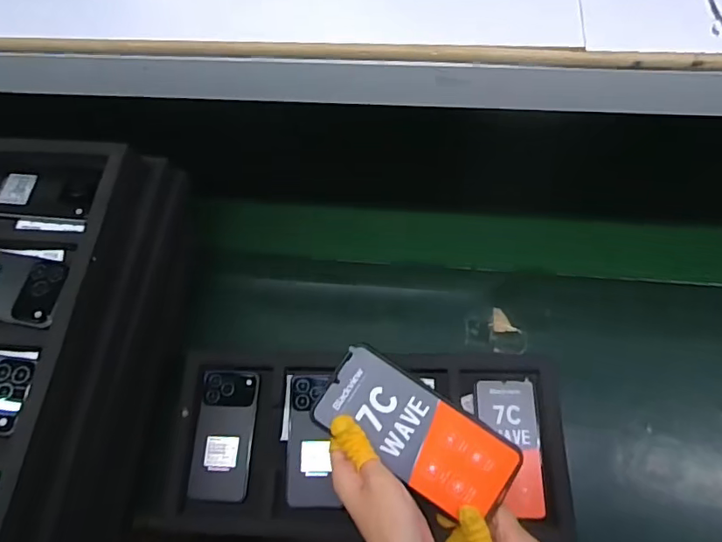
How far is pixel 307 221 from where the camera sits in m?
0.839

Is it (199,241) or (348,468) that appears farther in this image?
(199,241)

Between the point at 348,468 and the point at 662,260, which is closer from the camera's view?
the point at 348,468

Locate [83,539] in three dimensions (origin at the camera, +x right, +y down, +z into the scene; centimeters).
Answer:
(-30.9, 30.0, 57.4)

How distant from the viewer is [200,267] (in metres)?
0.754

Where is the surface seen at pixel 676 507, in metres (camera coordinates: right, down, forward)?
(0.401, 0.300, 0.654)

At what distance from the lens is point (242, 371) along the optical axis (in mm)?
694

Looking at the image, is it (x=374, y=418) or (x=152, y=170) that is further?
(x=152, y=170)

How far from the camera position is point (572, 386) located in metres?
0.718

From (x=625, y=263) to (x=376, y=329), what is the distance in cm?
42.9

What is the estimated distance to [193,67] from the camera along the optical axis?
22.29 inches

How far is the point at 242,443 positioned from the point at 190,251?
279 millimetres

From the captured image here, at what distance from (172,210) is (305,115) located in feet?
0.821

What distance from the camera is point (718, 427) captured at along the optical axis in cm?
69.3

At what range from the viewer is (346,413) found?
425 millimetres

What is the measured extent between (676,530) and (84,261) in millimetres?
775

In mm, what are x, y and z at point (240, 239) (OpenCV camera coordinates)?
(-183, -49, 786)

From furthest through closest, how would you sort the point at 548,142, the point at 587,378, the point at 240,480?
the point at 548,142 → the point at 587,378 → the point at 240,480

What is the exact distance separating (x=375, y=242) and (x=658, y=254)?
46.0 cm

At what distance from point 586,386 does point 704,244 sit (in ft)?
1.041

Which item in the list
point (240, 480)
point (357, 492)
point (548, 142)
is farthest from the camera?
point (548, 142)

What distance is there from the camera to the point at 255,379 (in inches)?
27.25

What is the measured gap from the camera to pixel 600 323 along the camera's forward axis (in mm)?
734
